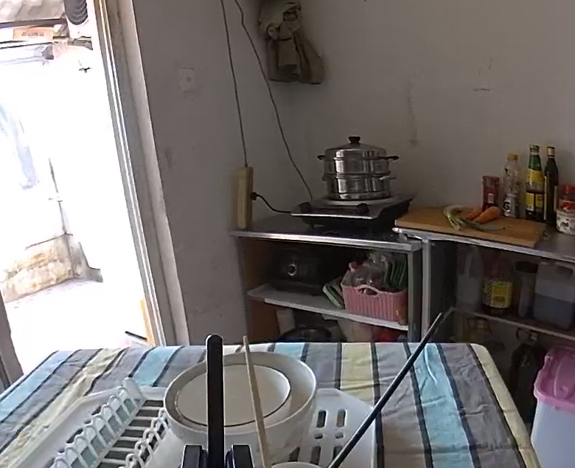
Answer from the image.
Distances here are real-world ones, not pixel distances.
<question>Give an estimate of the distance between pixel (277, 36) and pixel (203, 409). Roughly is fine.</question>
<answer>173 centimetres.</answer>
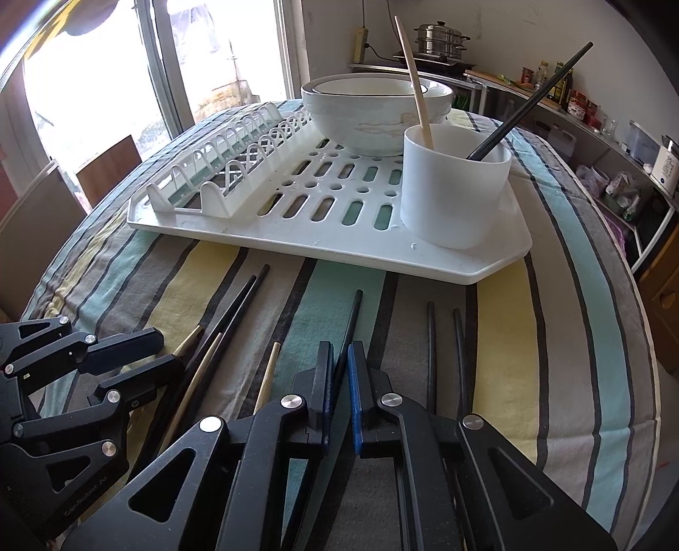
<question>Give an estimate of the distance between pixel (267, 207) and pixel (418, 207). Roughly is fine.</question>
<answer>12 centimetres.</answer>
